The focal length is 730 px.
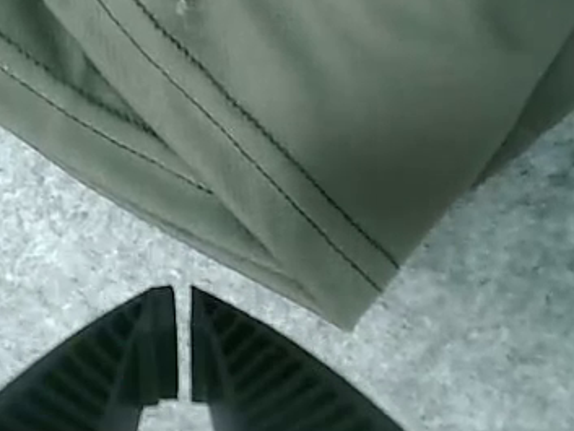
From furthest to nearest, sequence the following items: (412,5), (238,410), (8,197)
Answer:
(8,197)
(412,5)
(238,410)

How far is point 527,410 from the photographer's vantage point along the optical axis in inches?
7.14

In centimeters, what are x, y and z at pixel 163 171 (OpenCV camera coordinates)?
(-2.9, -1.0, 17.0)

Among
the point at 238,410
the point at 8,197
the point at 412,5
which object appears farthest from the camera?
the point at 8,197

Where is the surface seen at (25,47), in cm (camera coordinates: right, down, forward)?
(-6.0, -3.8, 16.2)

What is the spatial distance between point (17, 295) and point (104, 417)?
0.314ft

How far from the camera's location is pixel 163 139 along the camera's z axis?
0.550ft

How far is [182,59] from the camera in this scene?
0.163 meters

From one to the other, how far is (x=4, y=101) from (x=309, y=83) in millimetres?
70

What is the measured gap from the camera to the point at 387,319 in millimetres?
179

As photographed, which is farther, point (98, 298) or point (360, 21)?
point (98, 298)

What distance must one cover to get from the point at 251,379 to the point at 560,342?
0.318ft

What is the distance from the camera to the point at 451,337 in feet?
0.588

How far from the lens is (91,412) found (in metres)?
0.099

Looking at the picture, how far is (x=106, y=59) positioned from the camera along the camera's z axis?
0.164 m

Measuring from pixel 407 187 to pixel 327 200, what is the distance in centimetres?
1.8

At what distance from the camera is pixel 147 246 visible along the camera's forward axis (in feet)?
0.587

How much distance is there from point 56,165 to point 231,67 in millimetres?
49

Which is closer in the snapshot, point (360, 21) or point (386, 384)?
point (360, 21)

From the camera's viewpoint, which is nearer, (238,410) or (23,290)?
(238,410)

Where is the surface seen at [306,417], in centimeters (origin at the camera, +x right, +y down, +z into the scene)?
(0.2, 2.7, 10.0)

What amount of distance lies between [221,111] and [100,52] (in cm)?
3.1

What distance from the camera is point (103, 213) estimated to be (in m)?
0.178
